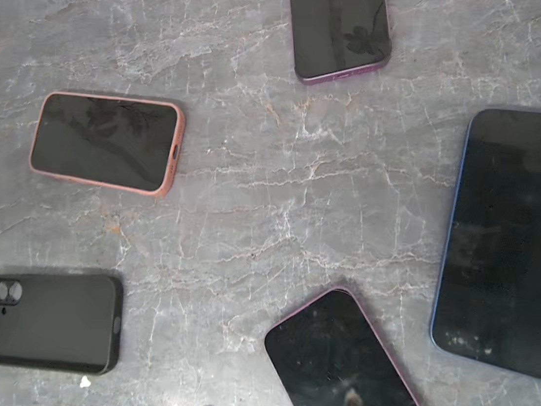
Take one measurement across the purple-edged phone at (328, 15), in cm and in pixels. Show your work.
Real size ≈ 7.0 cm
Edge pixels: (291, 18), (386, 11)
Size in pixels = sqrt((386 - 291)^2 + (18 - 11)^2) = 95 px
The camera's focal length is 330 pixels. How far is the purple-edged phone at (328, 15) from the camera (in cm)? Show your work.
Depth = focal length * real size / size in pixels = 330 * 7.0 / 95 = 24.3 cm
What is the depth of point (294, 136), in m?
0.255
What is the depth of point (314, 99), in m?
0.254
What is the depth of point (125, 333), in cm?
27.1
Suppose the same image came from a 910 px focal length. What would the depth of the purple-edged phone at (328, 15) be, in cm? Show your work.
Depth = focal length * real size / size in pixels = 910 * 7.0 / 95 = 67.1 cm
